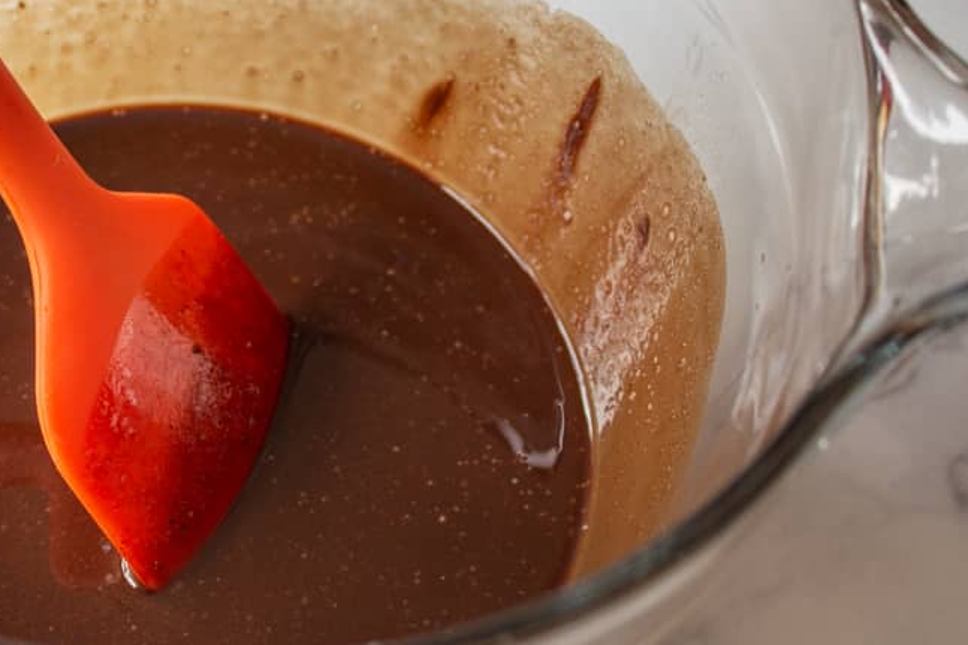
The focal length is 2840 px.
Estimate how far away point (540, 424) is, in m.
0.48
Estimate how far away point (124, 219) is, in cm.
46.9
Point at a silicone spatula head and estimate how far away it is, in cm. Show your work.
Position in the image: (154, 379)
Opposite edges: (151, 195), (162, 582)
Span in pixels = √((162 − 151)² + (582 − 195)²) = 387 px
Real span ≈ 6.3 cm
Distance from the camera = focal length × real span / span in pixels = 2840 × 6.3 / 387 = 46.2 cm
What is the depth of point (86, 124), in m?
0.52
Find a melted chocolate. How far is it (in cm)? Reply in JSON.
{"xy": [340, 466], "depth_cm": 46.5}
